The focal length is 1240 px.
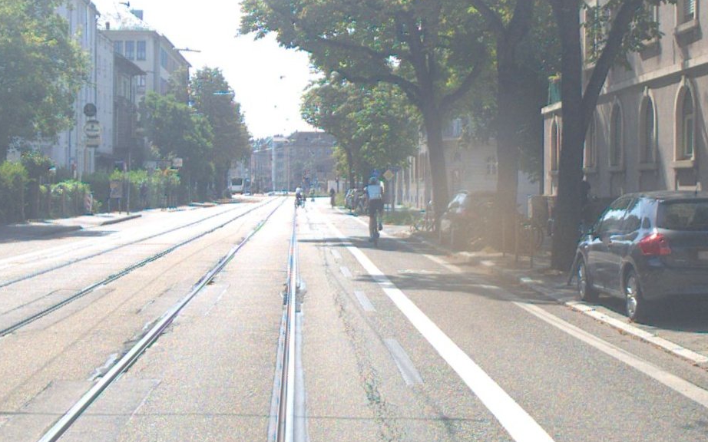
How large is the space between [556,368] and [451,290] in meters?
8.62

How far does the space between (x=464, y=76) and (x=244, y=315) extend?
32.3m

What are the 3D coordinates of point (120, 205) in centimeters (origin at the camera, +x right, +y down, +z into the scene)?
(-1346, -85, 7131)

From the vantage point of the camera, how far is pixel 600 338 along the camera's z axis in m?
13.6

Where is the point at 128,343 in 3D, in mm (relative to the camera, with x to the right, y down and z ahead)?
(-2251, 1166, 12405)

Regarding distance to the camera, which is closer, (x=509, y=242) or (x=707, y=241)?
(x=707, y=241)

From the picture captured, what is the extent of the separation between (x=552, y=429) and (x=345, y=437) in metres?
1.41

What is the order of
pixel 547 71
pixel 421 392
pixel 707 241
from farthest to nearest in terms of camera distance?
pixel 547 71 → pixel 707 241 → pixel 421 392

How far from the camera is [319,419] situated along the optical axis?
8396 mm

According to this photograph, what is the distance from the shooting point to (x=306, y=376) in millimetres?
10307

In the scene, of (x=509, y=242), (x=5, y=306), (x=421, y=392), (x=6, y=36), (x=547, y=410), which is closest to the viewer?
(x=547, y=410)

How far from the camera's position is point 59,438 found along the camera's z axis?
7.69m

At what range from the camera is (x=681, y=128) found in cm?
2921

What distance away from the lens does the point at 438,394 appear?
30.6 feet

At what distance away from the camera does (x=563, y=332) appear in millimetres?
14002

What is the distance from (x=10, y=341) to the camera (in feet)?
40.1

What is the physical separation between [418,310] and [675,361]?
15.7 ft

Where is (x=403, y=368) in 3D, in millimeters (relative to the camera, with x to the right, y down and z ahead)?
(421, 1198, 10601)

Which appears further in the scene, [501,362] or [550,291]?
[550,291]

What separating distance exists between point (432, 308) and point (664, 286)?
3.14 m

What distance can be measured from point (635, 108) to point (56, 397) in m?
26.0

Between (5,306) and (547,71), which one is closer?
(5,306)

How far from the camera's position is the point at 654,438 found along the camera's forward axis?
8.09 m
